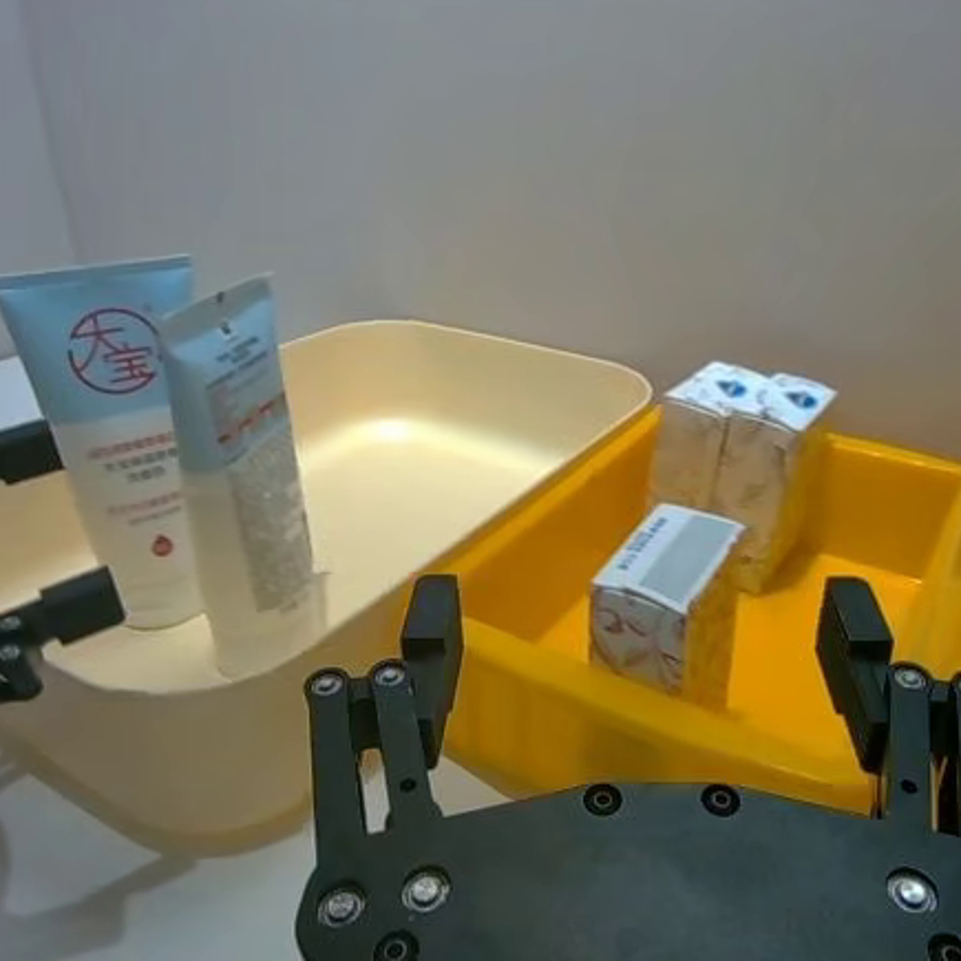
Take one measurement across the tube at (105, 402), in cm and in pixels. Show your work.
True size ≈ 17.1 cm
Opposite edges: (90, 268), (131, 624)
Apparent size = √((131 − 90)² + (624 − 268)²) = 358 px
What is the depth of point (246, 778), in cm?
29.9
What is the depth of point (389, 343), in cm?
62.0
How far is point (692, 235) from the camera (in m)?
0.496
